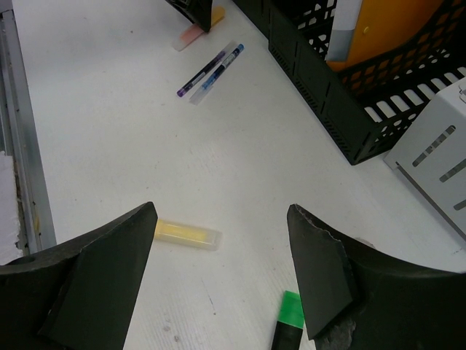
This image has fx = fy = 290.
- Cutting the photo along a vertical line between the green cap at (292,315) and the yellow highlighter at (169,231), which half, left or right, would the green cap at (292,315) end up in?
= right
- Which way would you flick the yellow highlighter at (169,231), right or left from the camera's view, to shrink its gap to the green cap at (292,315)?
= right
